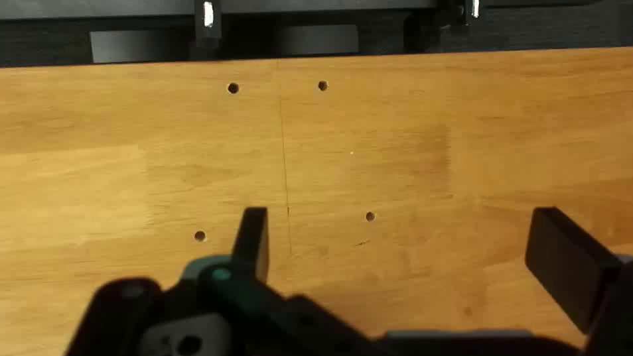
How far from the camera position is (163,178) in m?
0.412

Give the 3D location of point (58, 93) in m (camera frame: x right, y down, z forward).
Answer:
(-0.206, -0.067, 0.387)

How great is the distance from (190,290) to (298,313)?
0.034 meters

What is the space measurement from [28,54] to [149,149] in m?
0.939

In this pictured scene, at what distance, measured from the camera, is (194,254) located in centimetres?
42.4

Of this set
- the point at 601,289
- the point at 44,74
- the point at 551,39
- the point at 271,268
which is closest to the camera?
the point at 601,289

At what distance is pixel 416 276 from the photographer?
47.7cm

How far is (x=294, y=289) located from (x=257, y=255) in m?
0.332

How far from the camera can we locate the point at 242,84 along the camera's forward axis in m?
0.421

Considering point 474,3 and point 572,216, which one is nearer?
point 474,3

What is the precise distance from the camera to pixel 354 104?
0.448 meters

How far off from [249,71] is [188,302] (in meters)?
0.334

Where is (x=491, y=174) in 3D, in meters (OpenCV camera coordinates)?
(0.175, -0.004, 0.488)

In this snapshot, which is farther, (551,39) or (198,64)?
(551,39)

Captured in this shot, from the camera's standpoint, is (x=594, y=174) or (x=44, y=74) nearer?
(x=44, y=74)

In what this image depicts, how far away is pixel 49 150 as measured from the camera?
38.9 cm

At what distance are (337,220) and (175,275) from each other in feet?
0.496

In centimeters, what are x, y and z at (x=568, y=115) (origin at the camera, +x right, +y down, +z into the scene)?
(26.1, -6.5, 50.5)

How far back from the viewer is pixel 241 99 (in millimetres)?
422

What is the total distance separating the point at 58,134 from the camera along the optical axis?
0.389m

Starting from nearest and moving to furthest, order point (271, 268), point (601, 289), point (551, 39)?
point (601, 289) → point (271, 268) → point (551, 39)

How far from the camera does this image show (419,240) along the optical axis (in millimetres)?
475

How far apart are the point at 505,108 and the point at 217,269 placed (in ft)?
1.433
